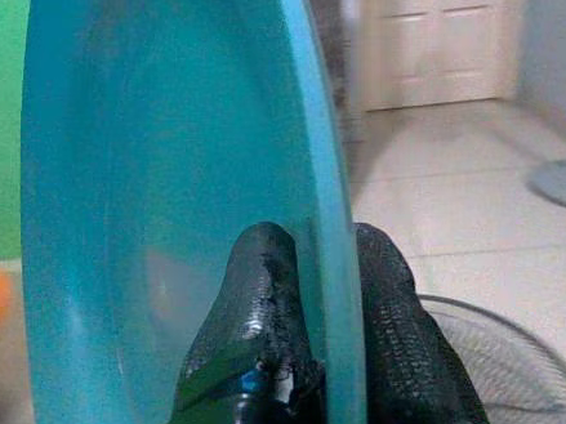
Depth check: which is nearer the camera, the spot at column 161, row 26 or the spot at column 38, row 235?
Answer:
the spot at column 161, row 26
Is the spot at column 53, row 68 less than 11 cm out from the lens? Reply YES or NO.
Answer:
NO
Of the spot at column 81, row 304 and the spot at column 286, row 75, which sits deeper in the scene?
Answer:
the spot at column 81, row 304
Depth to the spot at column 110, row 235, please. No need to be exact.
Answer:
19 cm
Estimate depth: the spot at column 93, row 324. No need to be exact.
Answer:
19 cm
